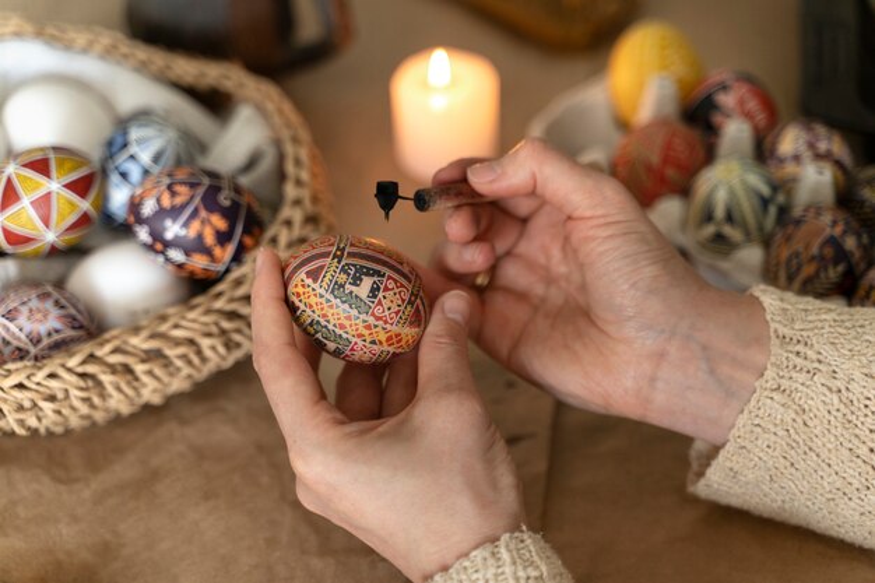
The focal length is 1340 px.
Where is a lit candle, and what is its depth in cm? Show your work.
Position in the image: (443, 109)
Edges: (417, 179), (466, 52)
Span in pixels = √((466 − 417)² + (179 − 52)²) = 136 px
Real span ≈ 6.8 cm
Distance = focal length × real span / span in pixels = 1340 × 6.8 / 136 = 67.0 cm
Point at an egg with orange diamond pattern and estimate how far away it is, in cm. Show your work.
Position in the image: (355, 298)
Edges: (288, 259), (421, 336)
Span in pixels = √((421 − 288)² + (336 − 259)²) = 154 px
Real span ≈ 5.7 cm
Distance = focal length × real span / span in pixels = 1340 × 5.7 / 154 = 49.6 cm
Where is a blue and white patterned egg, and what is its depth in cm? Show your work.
Position in the image: (141, 158)
Edges: (104, 216), (171, 125)
Span in pixels = √((171 − 104)² + (216 − 125)²) = 113 px
Real span ≈ 4.9 cm
Distance = focal length × real span / span in pixels = 1340 × 4.9 / 113 = 58.1 cm
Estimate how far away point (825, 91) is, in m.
0.676
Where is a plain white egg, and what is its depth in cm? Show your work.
Position in the image: (125, 284)
Edges: (67, 280), (193, 290)
Span in pixels = √((193 − 67)² + (290 − 280)²) = 126 px
Real span ≈ 5.3 cm
Distance = focal length × real span / span in pixels = 1340 × 5.3 / 126 = 56.4 cm
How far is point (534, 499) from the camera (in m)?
0.549
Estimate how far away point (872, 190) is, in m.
0.615
